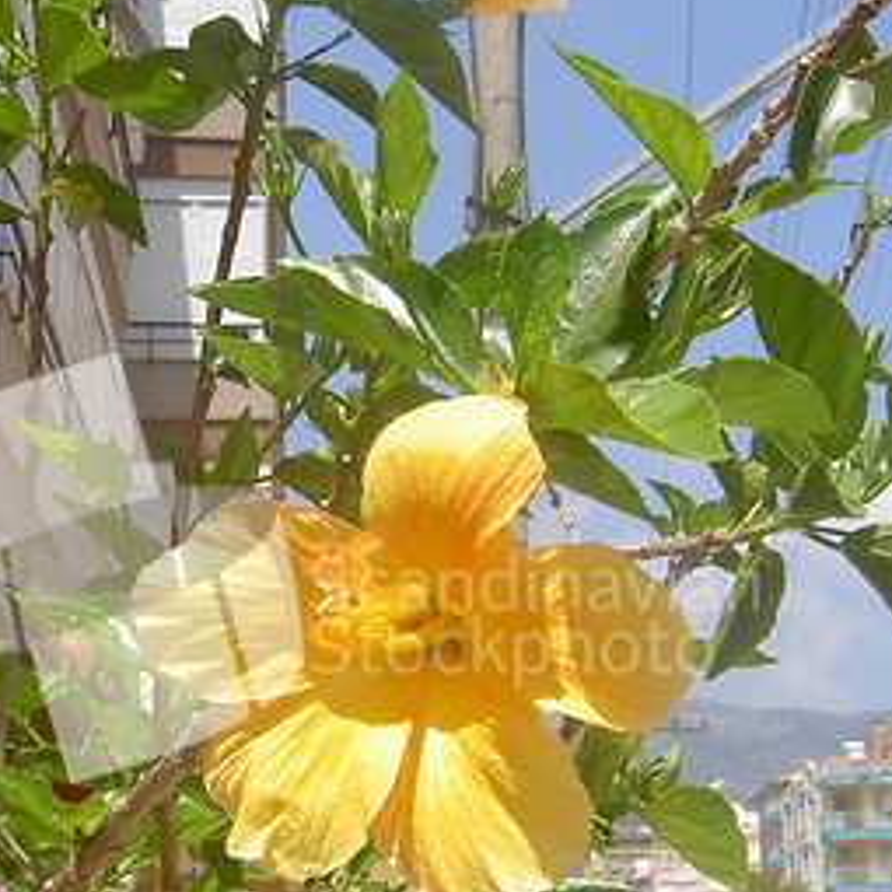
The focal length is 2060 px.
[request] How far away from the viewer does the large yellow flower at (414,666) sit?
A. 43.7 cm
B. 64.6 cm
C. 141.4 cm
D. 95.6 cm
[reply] A. 43.7 cm
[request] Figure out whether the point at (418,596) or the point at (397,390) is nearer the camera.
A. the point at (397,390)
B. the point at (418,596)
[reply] B. the point at (418,596)
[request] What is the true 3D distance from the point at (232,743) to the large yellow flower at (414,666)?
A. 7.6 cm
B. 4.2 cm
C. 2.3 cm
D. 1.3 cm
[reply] B. 4.2 cm
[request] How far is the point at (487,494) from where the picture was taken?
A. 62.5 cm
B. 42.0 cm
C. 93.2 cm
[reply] B. 42.0 cm
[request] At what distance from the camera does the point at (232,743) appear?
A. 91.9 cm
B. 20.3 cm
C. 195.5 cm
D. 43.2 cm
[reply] D. 43.2 cm
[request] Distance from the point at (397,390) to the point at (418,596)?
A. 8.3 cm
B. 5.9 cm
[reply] A. 8.3 cm
